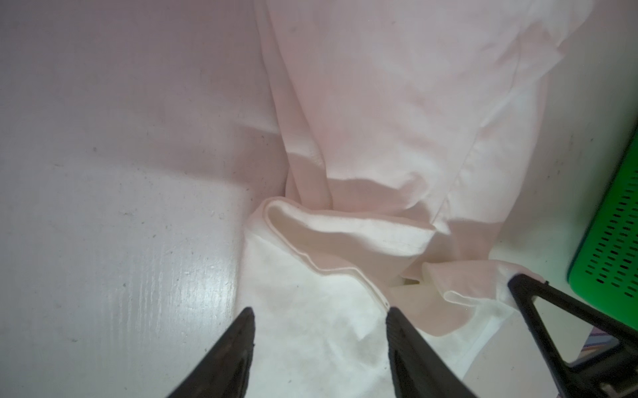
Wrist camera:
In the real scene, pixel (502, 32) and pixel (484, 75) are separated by 30 mm, point to point.
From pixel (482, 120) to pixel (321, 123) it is 139 mm.
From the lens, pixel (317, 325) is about 166 mm away.
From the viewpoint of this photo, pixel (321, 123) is 140 mm away.
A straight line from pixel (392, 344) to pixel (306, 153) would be 104 mm long.
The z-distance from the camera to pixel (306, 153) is 143 mm.
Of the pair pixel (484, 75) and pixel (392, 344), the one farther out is pixel (484, 75).
